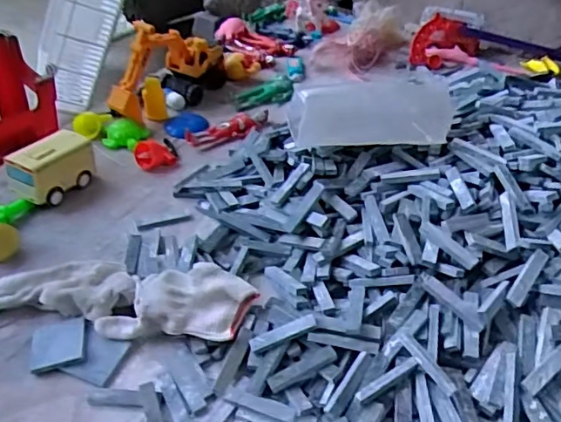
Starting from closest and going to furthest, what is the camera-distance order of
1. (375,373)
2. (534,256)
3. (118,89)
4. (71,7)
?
(375,373) < (534,256) < (118,89) < (71,7)

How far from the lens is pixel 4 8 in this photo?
1.613m

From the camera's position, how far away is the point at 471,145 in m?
0.613

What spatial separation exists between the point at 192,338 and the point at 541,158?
0.408 meters

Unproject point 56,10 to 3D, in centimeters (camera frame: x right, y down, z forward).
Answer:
(-47.9, -42.7, 119.0)

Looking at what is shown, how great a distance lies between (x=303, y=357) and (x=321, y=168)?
0.697 feet

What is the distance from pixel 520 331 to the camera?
0.497 metres

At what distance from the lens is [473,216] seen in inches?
22.11

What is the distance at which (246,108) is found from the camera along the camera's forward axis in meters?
0.787

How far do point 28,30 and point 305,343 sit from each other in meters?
1.348

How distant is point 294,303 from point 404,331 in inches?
4.09

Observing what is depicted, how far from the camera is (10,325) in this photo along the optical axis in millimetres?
504

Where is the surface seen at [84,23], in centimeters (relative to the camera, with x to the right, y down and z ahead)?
(-42.4, -40.5, 121.0)

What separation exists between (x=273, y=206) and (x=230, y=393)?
0.207 meters

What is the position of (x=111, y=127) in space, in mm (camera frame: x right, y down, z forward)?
(-218, -107, 717)

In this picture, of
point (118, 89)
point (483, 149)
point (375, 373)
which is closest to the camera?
point (375, 373)

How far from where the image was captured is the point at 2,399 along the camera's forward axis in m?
0.458

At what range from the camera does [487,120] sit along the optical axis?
64.9cm

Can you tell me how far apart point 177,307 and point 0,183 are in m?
0.293

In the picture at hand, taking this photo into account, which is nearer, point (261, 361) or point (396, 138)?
point (261, 361)

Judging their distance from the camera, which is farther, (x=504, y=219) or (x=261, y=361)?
(x=504, y=219)

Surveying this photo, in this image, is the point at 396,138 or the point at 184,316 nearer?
the point at 184,316

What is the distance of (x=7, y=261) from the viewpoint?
552 mm
